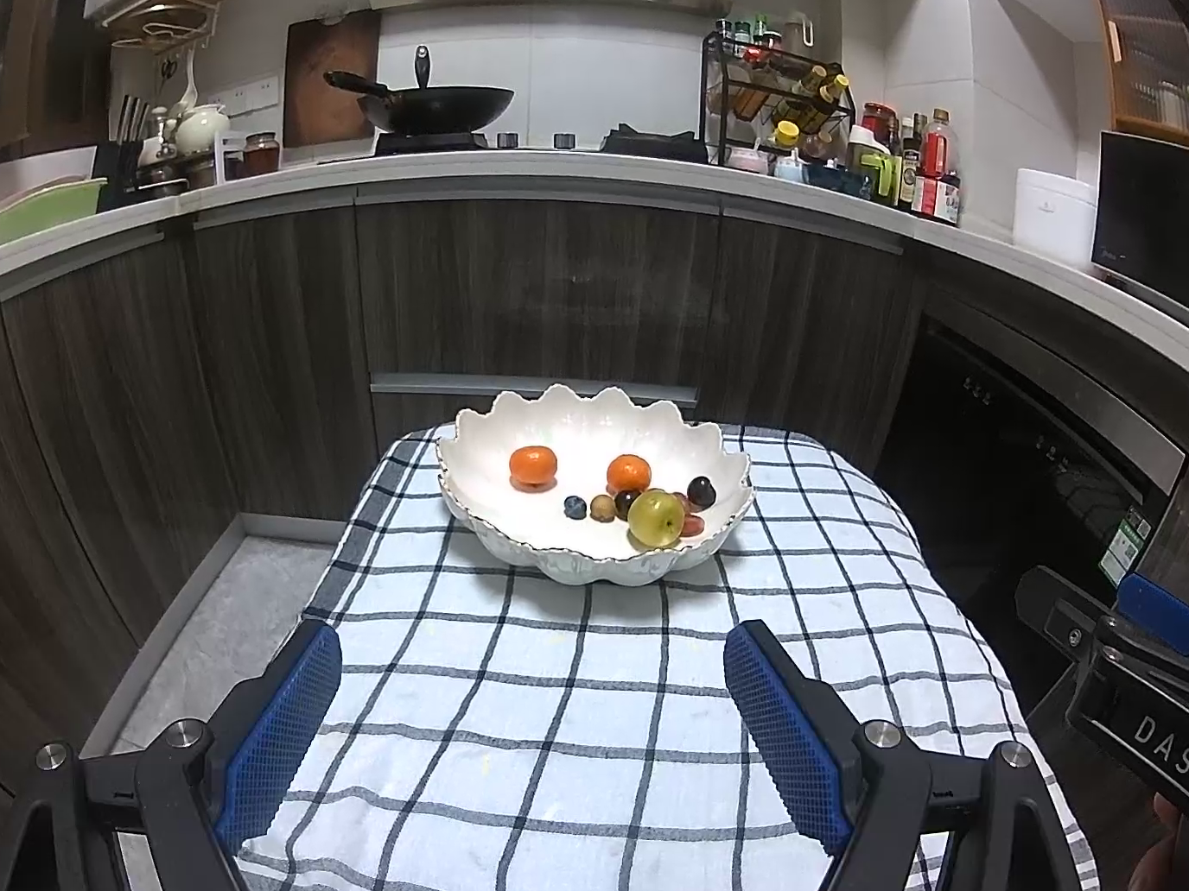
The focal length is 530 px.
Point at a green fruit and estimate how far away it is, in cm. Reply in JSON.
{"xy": [656, 515], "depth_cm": 42.7}
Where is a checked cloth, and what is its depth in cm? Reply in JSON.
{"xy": [530, 807], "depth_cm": 25.6}
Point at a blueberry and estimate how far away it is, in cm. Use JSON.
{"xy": [699, 491], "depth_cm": 47.4}
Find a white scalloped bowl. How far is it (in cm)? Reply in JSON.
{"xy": [583, 558], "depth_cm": 34.7}
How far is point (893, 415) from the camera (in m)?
0.826
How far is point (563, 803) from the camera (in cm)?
25.9
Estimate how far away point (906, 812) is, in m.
0.050
